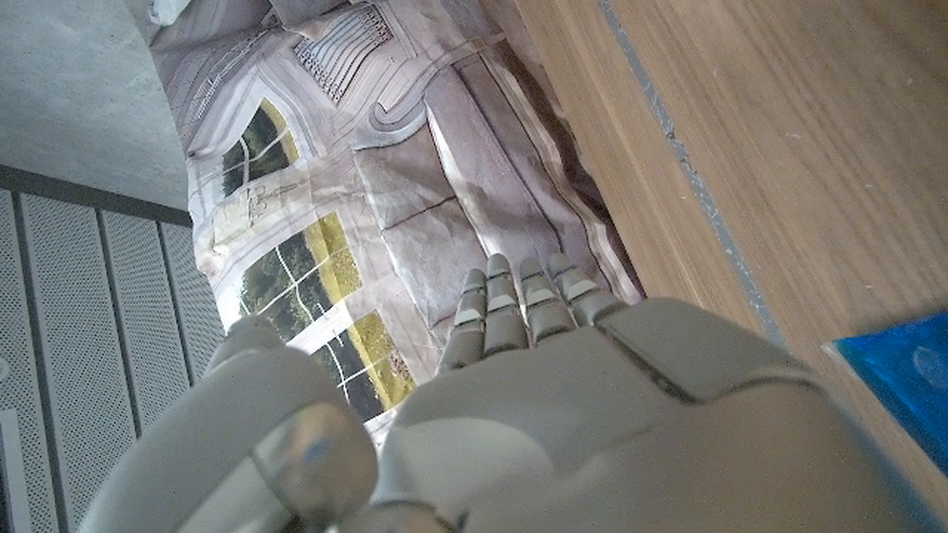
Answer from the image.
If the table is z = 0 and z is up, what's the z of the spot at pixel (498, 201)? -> It's 15.9 centimeters up.
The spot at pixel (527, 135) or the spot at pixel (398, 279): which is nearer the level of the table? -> It's the spot at pixel (527, 135).
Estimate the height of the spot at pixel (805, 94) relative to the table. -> It's 0.0 centimeters up.
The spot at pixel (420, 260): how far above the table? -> Its height is 31.3 centimeters.
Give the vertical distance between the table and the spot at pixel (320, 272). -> It's 48.3 centimeters up.
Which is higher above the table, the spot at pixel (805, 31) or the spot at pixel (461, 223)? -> The spot at pixel (461, 223) is higher.
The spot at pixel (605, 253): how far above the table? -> It's 2.2 centimeters up.
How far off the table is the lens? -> It's 15.8 centimeters up.
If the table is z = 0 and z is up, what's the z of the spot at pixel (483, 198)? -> Its height is 18.0 centimeters.
